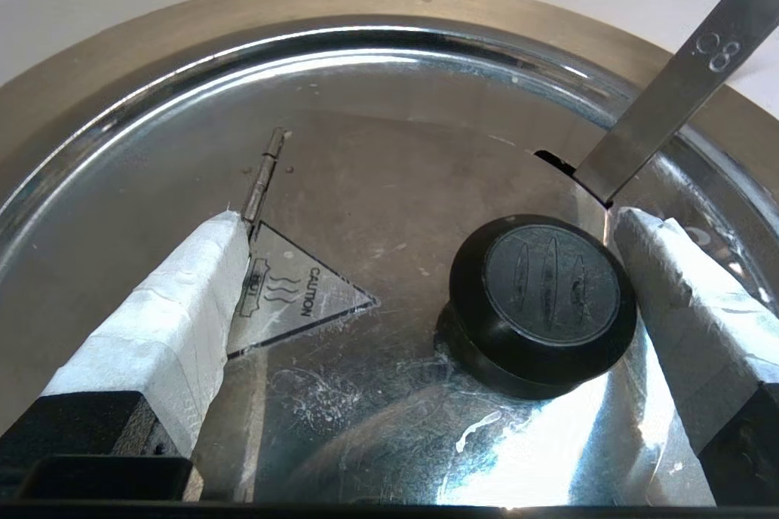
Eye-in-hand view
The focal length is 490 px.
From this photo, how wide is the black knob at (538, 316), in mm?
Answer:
Something like 44 mm.
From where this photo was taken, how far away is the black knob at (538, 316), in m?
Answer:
Estimated at 0.113 m.
